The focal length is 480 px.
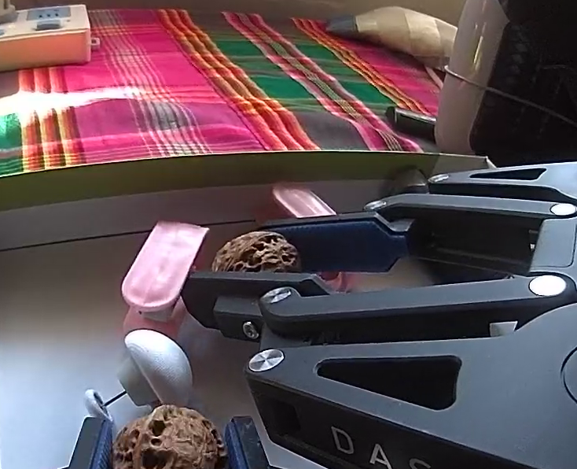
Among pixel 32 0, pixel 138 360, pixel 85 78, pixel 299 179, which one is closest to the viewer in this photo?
pixel 138 360

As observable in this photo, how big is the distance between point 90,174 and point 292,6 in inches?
18.62

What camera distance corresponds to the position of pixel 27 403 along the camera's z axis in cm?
12.2

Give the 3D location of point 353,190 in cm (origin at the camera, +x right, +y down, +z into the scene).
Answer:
(3.0, -2.0, 22.0)

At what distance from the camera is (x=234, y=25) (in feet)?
1.413

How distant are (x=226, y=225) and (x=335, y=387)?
0.132m

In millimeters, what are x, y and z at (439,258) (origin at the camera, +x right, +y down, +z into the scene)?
(48, 6, 148)

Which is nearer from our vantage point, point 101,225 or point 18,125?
point 101,225

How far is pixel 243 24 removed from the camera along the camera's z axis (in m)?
0.442

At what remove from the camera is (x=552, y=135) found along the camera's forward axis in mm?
282

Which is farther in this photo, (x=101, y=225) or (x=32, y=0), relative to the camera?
(x=32, y=0)

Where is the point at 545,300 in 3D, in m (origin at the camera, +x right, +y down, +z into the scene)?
(0.047, 0.010, 0.079)

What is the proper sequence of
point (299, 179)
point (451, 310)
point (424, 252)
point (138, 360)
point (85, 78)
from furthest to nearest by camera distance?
point (85, 78)
point (299, 179)
point (424, 252)
point (138, 360)
point (451, 310)

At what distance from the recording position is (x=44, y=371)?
13.1 cm

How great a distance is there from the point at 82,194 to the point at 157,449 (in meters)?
0.102

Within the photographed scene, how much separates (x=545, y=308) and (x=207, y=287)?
3.70 inches

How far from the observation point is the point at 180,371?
0.124 metres

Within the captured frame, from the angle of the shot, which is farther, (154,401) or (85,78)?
(85,78)

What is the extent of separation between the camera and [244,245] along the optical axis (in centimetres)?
15.5

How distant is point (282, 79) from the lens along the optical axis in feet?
1.150

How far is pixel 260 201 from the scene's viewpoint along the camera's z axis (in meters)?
0.201

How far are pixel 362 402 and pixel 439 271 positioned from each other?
0.153 meters
